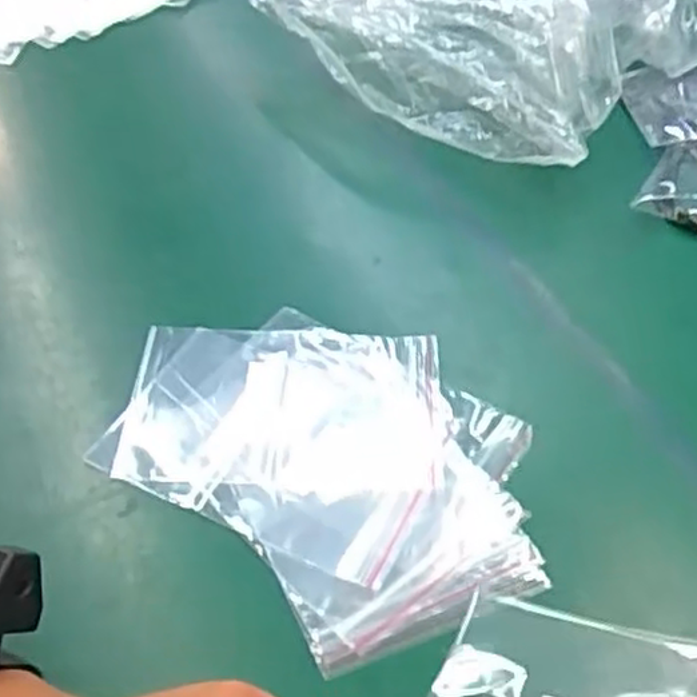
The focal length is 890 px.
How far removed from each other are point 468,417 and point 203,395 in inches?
5.97

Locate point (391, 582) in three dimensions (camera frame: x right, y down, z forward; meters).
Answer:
(0.020, 0.112, 0.421)

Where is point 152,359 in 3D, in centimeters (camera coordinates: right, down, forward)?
(-11.8, 0.7, 52.4)

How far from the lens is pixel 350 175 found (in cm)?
69.3

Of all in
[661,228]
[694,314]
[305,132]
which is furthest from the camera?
[305,132]

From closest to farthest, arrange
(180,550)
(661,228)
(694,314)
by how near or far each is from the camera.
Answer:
(180,550) < (694,314) < (661,228)

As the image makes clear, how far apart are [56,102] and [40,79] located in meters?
0.034

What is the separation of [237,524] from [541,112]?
0.371 meters

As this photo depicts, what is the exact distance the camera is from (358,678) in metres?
0.384

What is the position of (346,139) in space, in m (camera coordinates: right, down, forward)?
(-0.003, -0.166, 0.719)

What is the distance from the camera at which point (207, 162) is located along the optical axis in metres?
0.737

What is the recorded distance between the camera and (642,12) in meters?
0.696

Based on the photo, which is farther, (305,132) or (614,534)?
(305,132)

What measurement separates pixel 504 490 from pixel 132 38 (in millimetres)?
582

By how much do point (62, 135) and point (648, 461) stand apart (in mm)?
543

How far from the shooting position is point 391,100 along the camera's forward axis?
0.765 meters

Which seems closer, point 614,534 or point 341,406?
point 614,534

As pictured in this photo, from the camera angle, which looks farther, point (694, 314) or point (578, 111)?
point (578, 111)

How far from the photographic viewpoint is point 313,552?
1.425 ft

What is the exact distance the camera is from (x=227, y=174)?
0.721 m

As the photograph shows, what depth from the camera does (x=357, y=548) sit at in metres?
0.436

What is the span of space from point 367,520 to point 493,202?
28.6cm

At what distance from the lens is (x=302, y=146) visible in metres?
0.724
